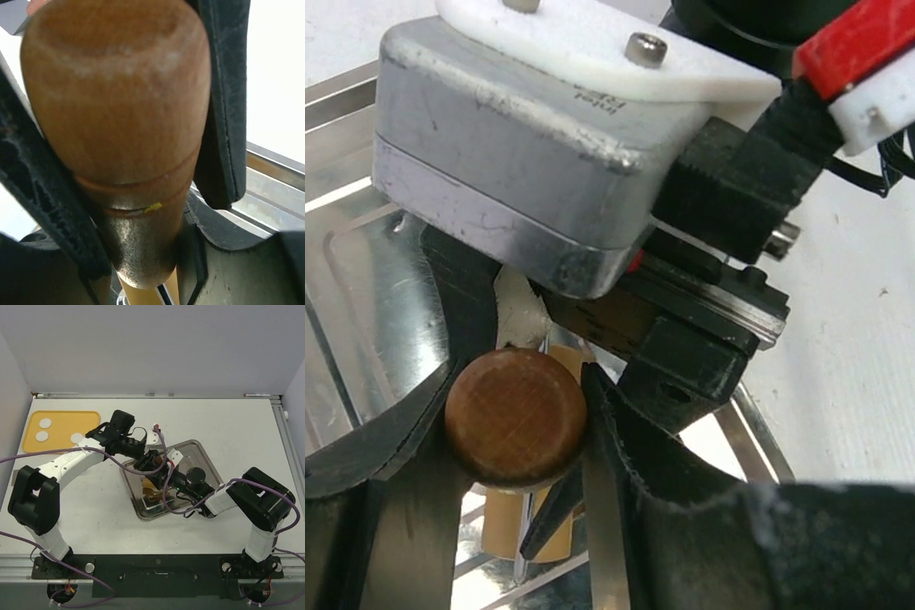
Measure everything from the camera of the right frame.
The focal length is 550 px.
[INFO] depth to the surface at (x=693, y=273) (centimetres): 13
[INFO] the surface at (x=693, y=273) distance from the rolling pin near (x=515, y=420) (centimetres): 5
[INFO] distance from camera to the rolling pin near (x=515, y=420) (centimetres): 10
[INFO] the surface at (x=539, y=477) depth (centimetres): 10
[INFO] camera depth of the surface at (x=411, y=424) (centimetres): 9
